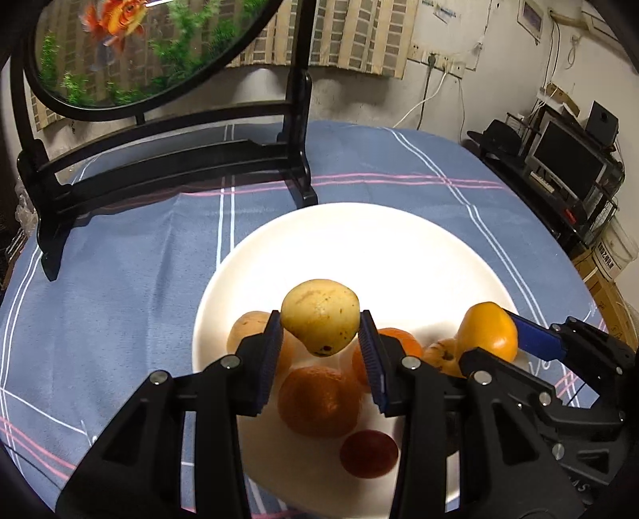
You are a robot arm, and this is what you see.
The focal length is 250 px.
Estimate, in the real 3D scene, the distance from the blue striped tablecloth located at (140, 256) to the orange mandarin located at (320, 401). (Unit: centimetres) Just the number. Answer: 20.5
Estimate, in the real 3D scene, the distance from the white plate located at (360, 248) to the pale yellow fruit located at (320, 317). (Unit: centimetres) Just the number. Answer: 12.6
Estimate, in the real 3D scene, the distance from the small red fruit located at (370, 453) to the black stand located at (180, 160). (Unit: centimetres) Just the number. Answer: 30.4
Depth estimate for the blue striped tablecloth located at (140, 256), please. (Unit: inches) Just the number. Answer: 7.5
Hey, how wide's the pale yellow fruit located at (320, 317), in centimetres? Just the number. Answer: 3.7
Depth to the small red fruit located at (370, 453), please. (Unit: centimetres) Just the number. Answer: 9.4
